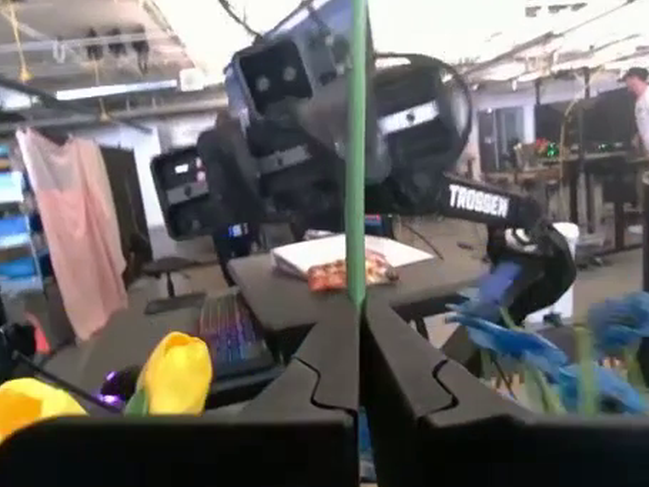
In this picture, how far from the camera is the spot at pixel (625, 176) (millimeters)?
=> 4270 mm
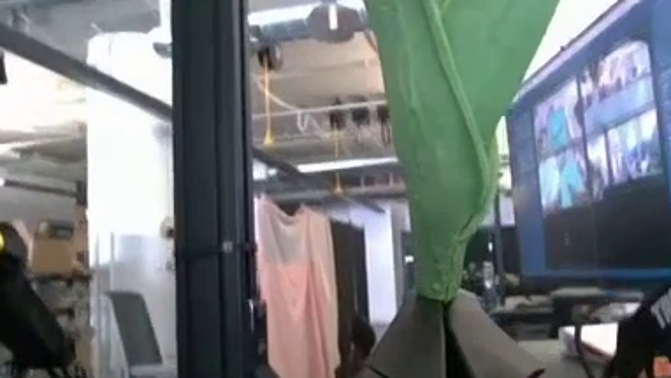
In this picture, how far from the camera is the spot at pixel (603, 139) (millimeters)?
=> 820 mm
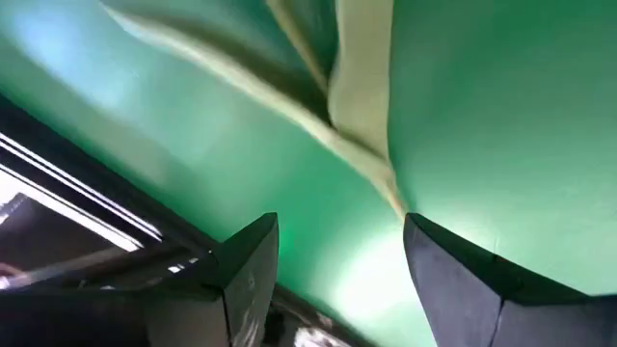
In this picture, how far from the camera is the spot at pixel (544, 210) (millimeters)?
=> 136 mm
